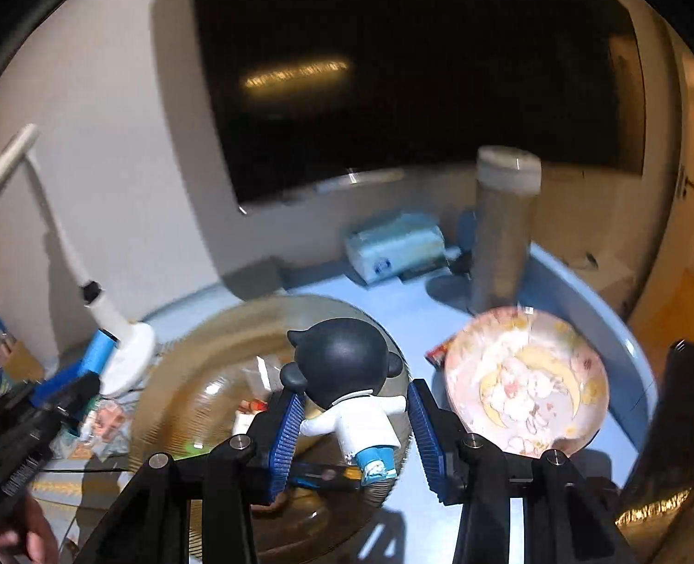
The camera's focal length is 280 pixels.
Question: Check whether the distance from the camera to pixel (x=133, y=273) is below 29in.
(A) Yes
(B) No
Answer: (A)

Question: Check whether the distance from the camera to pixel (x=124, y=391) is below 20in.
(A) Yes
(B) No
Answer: (A)

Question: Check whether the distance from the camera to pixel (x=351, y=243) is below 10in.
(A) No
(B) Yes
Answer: (A)

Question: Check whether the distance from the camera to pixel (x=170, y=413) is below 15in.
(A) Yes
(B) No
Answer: (A)

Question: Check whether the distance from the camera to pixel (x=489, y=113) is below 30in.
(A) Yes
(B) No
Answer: (A)

